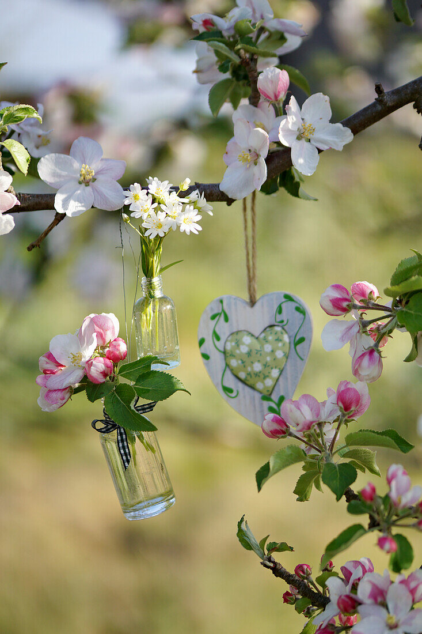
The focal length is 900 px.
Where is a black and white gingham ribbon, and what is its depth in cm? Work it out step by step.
Position in the image: (121, 430)
Endpoints: (118, 452), (138, 399)
Size in the image = sqrt((138 - 118)**2 + (452 - 399)**2) = 57 px
True size ~ 3.0 cm
Depth = focal length * true size / size in the image = 900 * 3.0 / 57 = 47.4 cm
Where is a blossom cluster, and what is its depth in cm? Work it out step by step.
Position in the image: (319, 416)
Endpoints: (265, 435), (368, 395)
Size in the image = sqrt((368 - 265)**2 + (435 - 395)**2) = 110 px
True size ~ 5.2 cm
Depth = focal length * true size / size in the image = 900 * 5.2 / 110 = 42.5 cm
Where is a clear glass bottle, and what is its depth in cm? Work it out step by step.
Position in the image: (156, 324)
Endpoints: (148, 278), (164, 369)
Size in the image = sqrt((164 - 148)**2 + (369 - 278)**2) = 92 px
True size ~ 5.2 cm
Depth = focal length * true size / size in the image = 900 * 5.2 / 92 = 50.9 cm
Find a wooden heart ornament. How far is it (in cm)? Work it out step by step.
Position in the image: (256, 350)
Endpoints: (250, 419), (259, 298)
Size in the image = sqrt((259 - 250)**2 + (419 - 298)**2) = 121 px
True size ~ 7.8 cm
Depth = focal length * true size / size in the image = 900 * 7.8 / 121 = 58.0 cm
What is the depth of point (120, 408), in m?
0.434
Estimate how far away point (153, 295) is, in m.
0.494
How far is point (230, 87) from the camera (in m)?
0.508
